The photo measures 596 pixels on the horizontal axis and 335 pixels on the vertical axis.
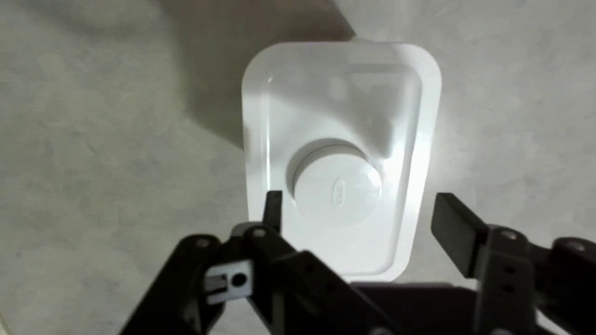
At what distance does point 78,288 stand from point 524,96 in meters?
0.585

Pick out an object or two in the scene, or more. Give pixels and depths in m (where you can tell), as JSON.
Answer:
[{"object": "white lid", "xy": [340, 117]}, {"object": "round knob", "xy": [336, 205]}, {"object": "table", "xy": [507, 130], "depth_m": 0.366}]

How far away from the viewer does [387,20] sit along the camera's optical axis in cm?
31.6

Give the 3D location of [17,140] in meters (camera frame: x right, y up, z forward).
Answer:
(-0.299, 0.031, 0.363)

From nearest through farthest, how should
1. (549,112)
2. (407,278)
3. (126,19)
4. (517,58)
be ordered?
(126,19) → (517,58) → (549,112) → (407,278)

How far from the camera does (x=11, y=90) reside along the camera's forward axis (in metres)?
0.339

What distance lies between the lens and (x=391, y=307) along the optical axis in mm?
88

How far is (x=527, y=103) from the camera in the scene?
1.161ft

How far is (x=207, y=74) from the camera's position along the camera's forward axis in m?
0.336

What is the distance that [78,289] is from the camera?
1.501ft

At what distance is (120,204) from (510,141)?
446 millimetres

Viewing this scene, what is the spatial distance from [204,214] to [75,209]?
15.0 cm

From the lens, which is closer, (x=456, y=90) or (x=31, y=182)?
(x=456, y=90)

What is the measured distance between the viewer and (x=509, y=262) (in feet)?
0.319

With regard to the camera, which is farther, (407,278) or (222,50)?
(407,278)

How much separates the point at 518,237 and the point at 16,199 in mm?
490

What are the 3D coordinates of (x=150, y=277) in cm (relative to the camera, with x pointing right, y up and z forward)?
(-19.6, -14.2, 45.0)

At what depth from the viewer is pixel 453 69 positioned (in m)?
0.337
